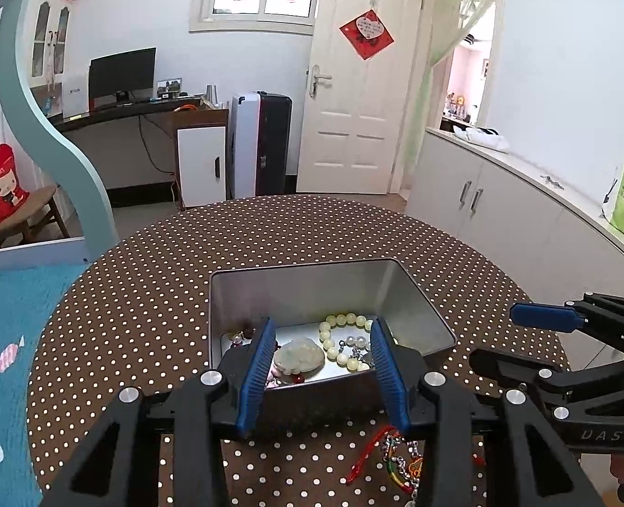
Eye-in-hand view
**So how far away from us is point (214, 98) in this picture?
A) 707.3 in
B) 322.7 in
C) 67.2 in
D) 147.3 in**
C)

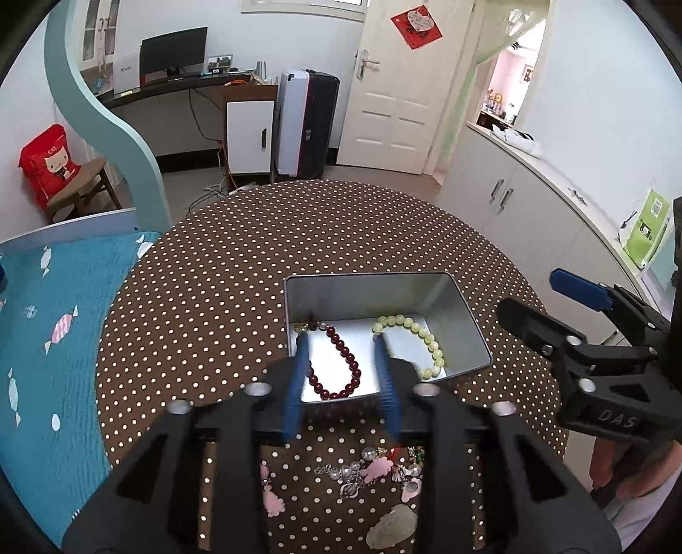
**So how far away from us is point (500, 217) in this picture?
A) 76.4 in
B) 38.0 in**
B)

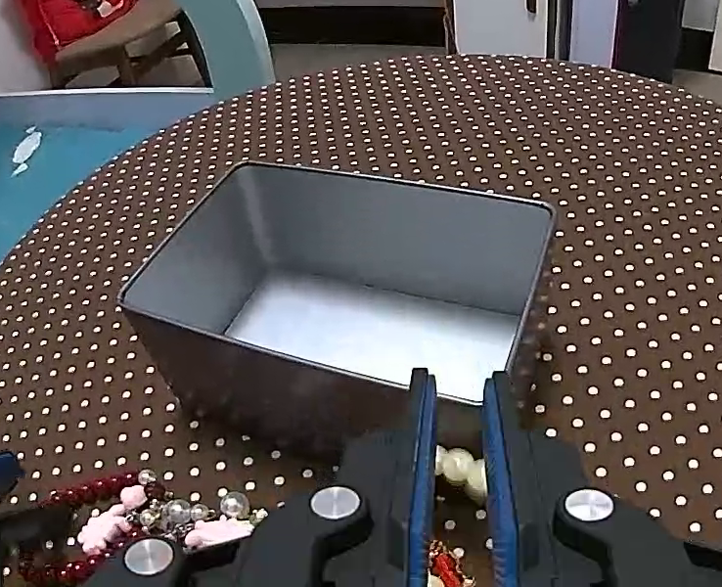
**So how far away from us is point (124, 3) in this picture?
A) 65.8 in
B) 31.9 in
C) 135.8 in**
A)

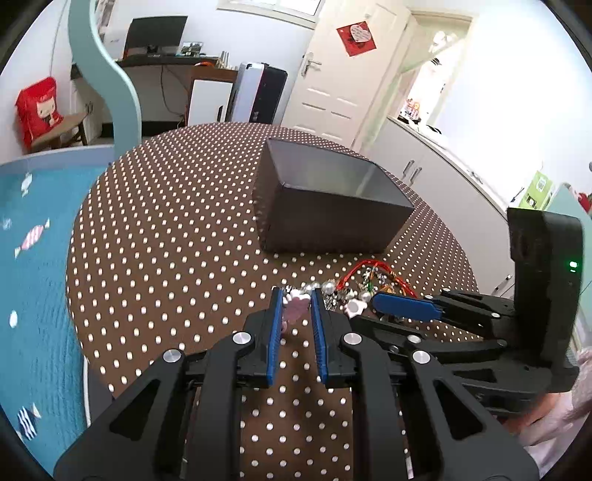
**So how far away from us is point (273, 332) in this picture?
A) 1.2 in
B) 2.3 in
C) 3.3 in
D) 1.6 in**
C)

